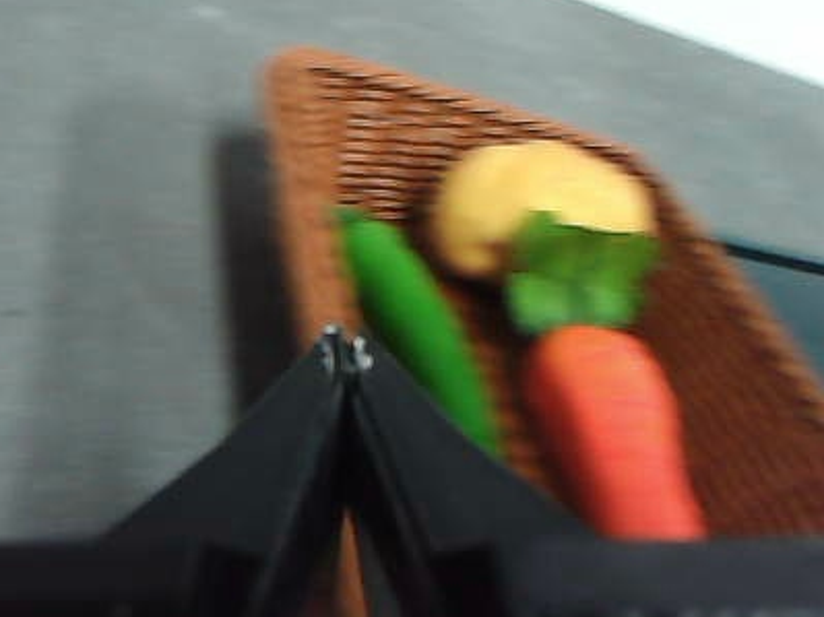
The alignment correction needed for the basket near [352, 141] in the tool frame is 0.1 in right and 2.1 in down.
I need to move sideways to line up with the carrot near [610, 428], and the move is 3.2 in right.
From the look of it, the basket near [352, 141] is 15.3 in from the camera.
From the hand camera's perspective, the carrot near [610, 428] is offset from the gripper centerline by 4.1 in down.
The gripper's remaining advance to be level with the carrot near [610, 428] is 5.1 in.
